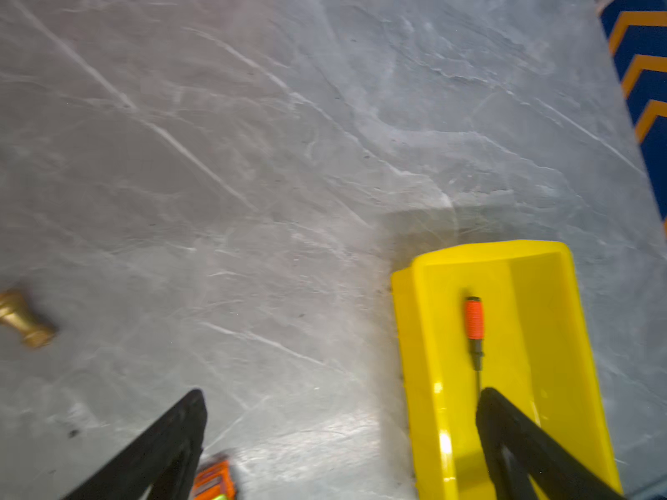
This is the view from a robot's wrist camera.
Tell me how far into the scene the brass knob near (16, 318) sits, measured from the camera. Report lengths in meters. Maybe 0.241 meters.
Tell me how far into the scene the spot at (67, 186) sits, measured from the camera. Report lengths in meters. Maybe 0.274 meters.
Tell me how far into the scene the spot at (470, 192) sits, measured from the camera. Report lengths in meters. Maybe 0.359 meters.
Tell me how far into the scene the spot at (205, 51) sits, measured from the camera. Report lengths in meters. Maybe 0.319 meters.
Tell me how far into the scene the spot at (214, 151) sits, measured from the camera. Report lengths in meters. Maybe 0.304 meters.
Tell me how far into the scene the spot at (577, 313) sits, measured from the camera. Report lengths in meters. Maybe 0.275 meters.
